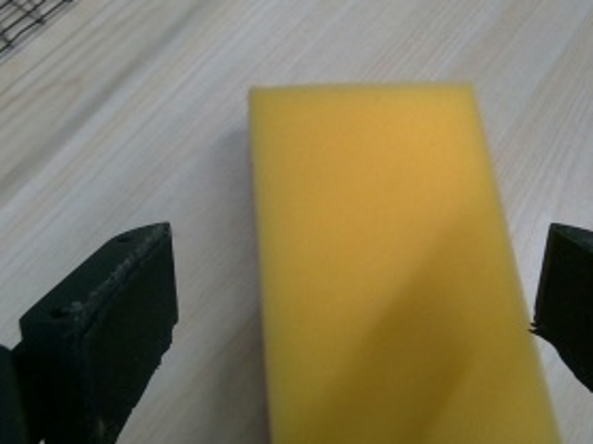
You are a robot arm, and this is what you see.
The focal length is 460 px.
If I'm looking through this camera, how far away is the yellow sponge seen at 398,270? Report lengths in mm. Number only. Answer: 120
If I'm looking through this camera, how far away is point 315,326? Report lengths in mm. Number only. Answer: 115
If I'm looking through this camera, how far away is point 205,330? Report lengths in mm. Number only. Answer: 142
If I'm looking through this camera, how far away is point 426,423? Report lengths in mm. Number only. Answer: 109
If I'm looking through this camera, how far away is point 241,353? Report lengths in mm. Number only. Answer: 140
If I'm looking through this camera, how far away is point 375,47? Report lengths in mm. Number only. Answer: 177
